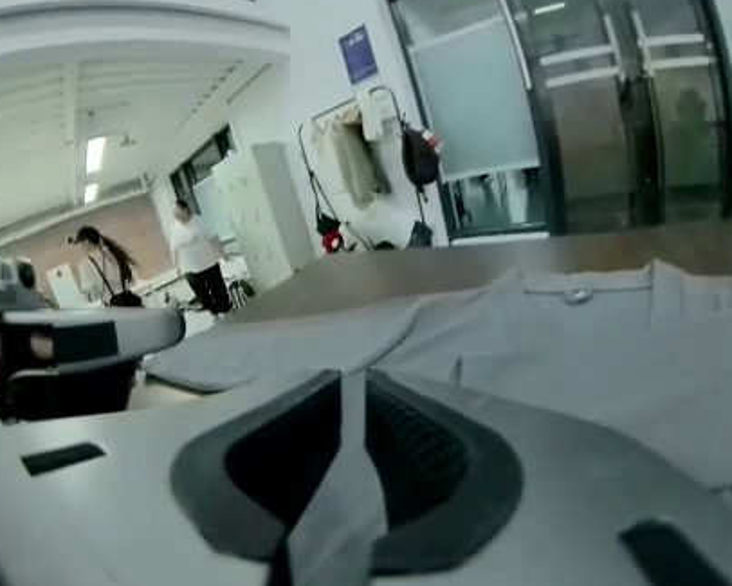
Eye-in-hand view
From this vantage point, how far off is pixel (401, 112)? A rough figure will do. approximately 1.7 metres
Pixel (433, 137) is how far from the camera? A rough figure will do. approximately 1.7 metres
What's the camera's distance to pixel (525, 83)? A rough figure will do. approximately 1.5 metres
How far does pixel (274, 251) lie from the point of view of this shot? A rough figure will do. approximately 2.9 metres
